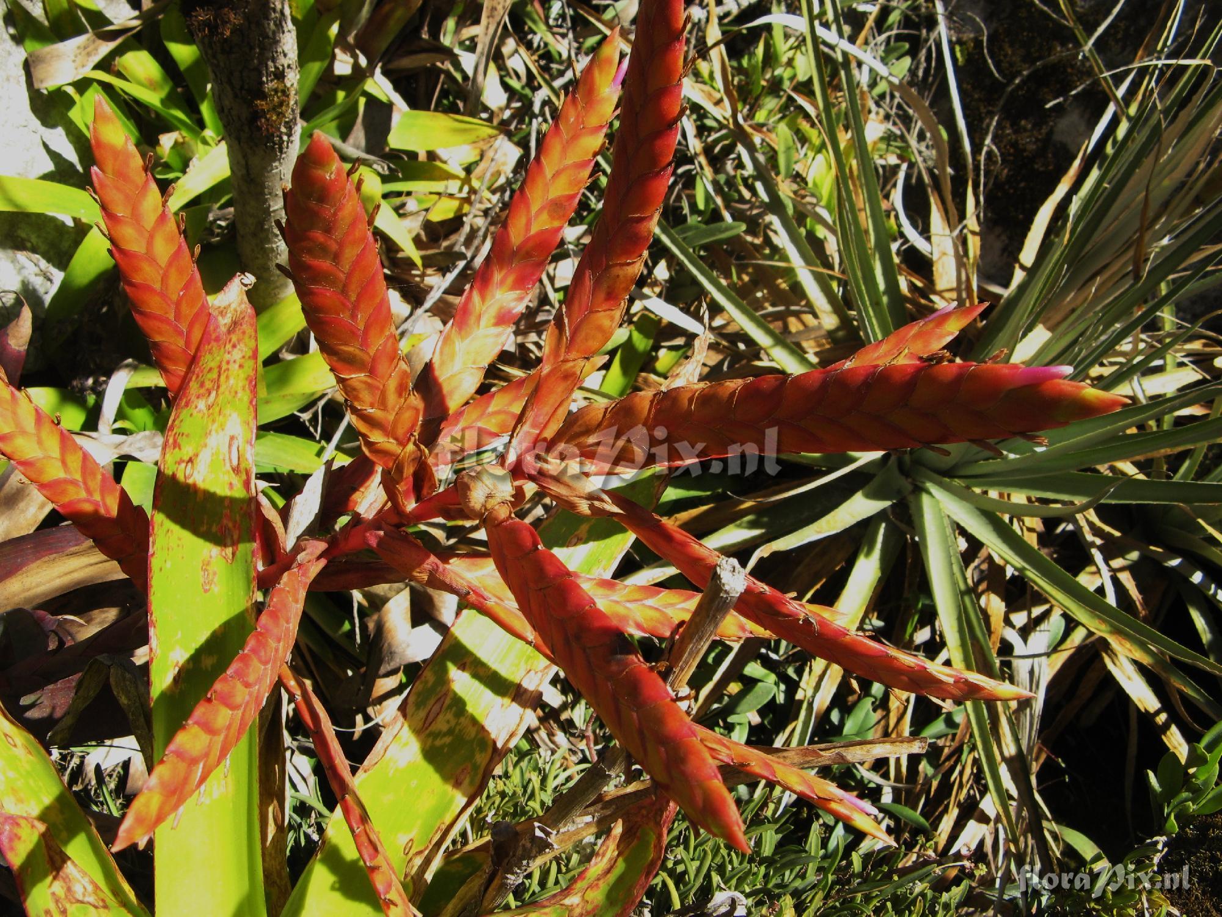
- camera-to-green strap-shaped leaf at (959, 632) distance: 594mm
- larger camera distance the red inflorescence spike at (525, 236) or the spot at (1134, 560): the spot at (1134, 560)
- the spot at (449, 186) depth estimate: 699mm
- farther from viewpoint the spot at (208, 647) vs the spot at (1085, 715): the spot at (1085, 715)
